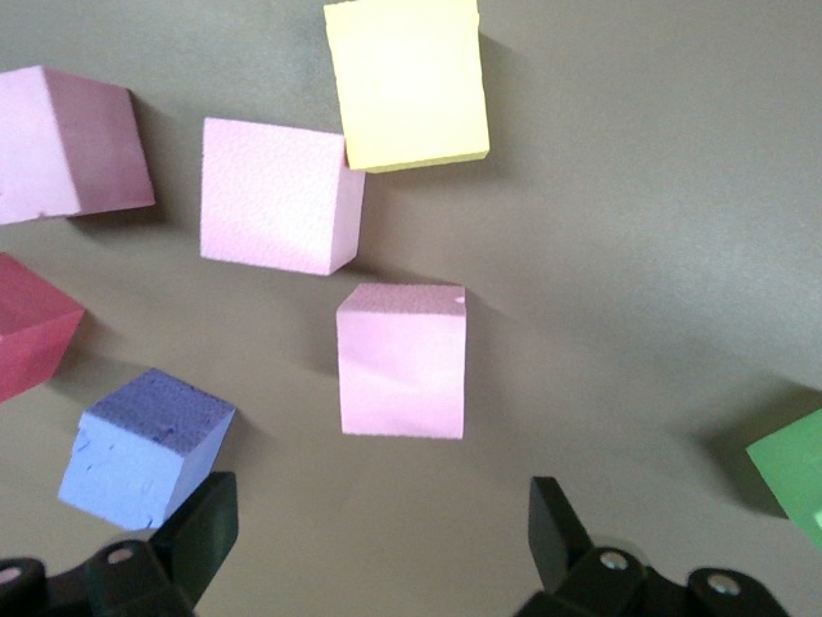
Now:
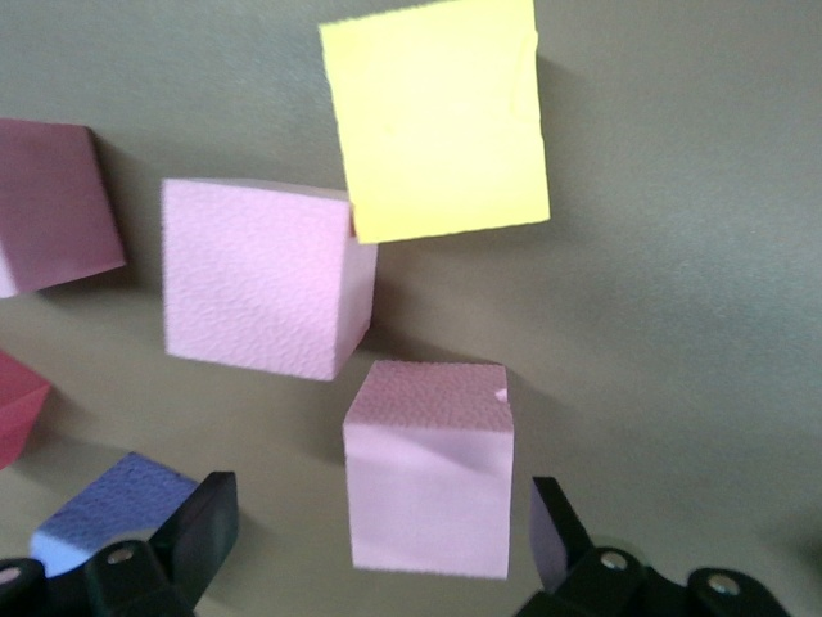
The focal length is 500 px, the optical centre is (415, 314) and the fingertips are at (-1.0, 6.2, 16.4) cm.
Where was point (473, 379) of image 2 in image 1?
[438, 292]
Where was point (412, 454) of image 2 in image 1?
[389, 336]
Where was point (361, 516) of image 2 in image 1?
[349, 389]
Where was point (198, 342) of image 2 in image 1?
[226, 246]
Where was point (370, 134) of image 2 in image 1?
[360, 85]
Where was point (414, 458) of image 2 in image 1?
[390, 340]
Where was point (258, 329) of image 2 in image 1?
[273, 235]
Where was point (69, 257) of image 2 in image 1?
[115, 190]
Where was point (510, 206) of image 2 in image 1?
[461, 140]
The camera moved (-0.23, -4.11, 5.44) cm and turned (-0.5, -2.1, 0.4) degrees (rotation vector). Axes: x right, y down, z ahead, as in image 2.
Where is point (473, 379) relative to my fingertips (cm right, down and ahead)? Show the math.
In image 1: (438, 292)
Lens distortion: small
Without the rotation = (438, 292) rotated by (0.5, 2.1, -0.4) degrees = (456, 287)
Parallax in y = 287 − 379 = -92 px
Pixels from centre = 287 − 314 = -27 px
Depth = (focal length × move down − pixels from centre × move ahead) ÷ parallax = (500 × (-4.11) − (-27) × 5.44) ÷ (-92) = (-2055 − (-146.88)) ÷ (-92) = -1908.12 ÷ (-92) = 20.7 cm
Right of the camera = (x − centre x) × depth ÷ focal length = (473 − 415) × 20.7 ÷ 500 = 2.4 cm
Down from the camera = (y − centre y) × depth ÷ focal length = (379 − 314) × 20.7 ÷ 500 = 2.7 cm
Offset = (right, down, depth) − fingertips = (2.4, 2.7, 20.7) − (-1.0, 6.2, 16.4) = (3.4, -3.5, 4.3) cm
Between the fingers? no
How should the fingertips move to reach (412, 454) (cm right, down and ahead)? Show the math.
In image 1: (389, 336)
Lens distortion: small
Without the rotation = (389, 336) rotated by (0.5, 2.1, -0.4) degrees = (407, 332)
Parallax in y = 332 − 454 = -122 px
Pixels from centre = 332 − 314 = 18 px
Depth = (focal length × move down − pixels from centre × move ahead) ÷ parallax = (500 × (-4.11) − 18 × 5.44) ÷ (-122) = (-2055 − 97.92) ÷ (-122) = -2152.92 ÷ (-122) = 17.6 cm
Right of the camera = (x − centre x) × depth ÷ focal length = (412 − 415) × 17.6 ÷ 500 = -0.1 cm
Down from the camera = (y − centre y) × depth ÷ focal length = (454 − 314) × 17.6 ÷ 500 = 4.9 cm
Offset = (right, down, depth) − fingertips = (-0.1, 4.9, 17.6) − (-1.0, 6.2, 16.4) = (0.9, -1.3, 1.2) cm
Between the fingers? maybe
